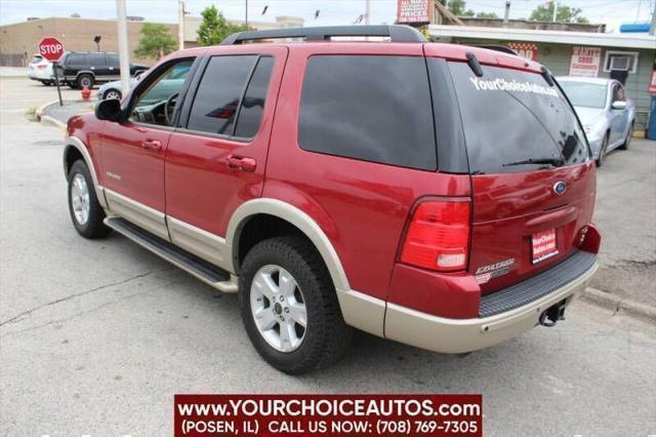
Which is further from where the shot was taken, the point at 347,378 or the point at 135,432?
the point at 347,378

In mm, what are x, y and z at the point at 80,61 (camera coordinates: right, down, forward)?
(-12257, -7791, 26734)

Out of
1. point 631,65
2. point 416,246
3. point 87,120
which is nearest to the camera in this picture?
point 416,246

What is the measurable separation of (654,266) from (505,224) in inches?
129

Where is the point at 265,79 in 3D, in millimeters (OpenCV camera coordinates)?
(-376, -841, 3270)

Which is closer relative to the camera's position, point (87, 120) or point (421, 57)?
point (421, 57)

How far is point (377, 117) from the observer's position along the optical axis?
2.64 m

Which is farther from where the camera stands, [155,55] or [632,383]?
[155,55]

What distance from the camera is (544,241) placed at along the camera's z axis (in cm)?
293

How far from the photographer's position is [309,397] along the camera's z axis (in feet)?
9.88

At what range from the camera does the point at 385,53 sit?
2.70 meters

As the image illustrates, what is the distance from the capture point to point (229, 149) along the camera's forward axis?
132 inches

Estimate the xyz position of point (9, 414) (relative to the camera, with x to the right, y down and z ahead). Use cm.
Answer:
(-162, 100, 274)

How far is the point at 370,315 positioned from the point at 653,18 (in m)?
20.0

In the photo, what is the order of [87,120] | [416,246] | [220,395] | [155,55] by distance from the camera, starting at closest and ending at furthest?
[416,246] < [220,395] < [87,120] < [155,55]

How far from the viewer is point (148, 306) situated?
402 cm

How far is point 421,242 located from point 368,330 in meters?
0.58

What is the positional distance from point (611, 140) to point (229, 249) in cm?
953

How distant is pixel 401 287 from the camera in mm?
2520

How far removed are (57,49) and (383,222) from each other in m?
16.3

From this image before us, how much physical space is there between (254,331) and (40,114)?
15.7 m

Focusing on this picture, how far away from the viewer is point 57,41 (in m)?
15.8

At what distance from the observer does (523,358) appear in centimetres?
349
